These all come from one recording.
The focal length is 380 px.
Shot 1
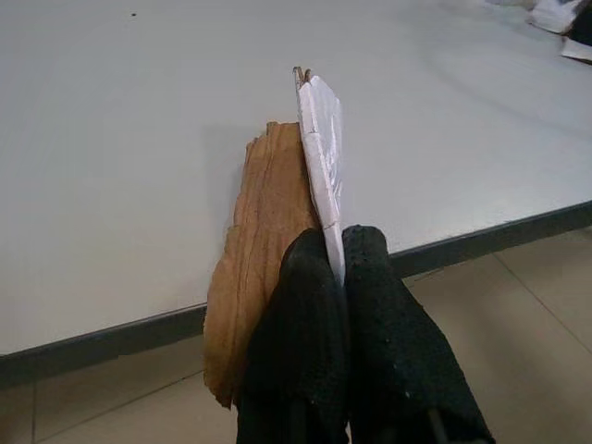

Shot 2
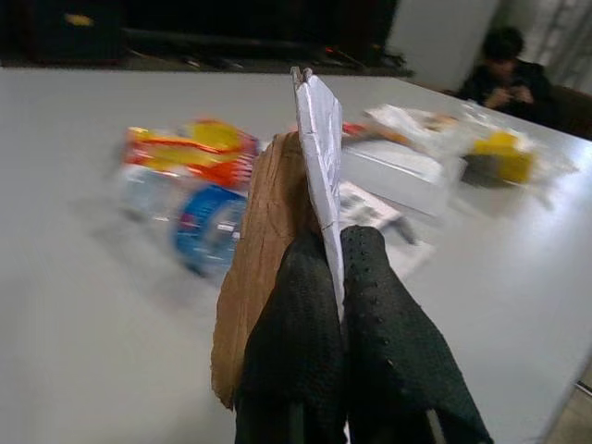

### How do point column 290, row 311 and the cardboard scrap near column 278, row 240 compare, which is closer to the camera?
point column 290, row 311

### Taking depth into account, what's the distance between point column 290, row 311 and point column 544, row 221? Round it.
45 cm

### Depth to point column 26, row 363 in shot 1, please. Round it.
10 cm

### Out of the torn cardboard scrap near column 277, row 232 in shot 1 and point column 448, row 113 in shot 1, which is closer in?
the torn cardboard scrap near column 277, row 232 in shot 1

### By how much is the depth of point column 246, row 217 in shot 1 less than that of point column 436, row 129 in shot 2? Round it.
34 cm

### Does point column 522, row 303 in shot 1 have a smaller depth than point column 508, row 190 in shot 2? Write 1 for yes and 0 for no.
0

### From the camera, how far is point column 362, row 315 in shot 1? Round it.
7 cm

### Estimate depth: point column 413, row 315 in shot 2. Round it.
6 cm

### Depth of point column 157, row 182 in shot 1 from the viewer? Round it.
14 cm

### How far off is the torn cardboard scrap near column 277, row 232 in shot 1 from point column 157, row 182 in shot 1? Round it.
6 cm

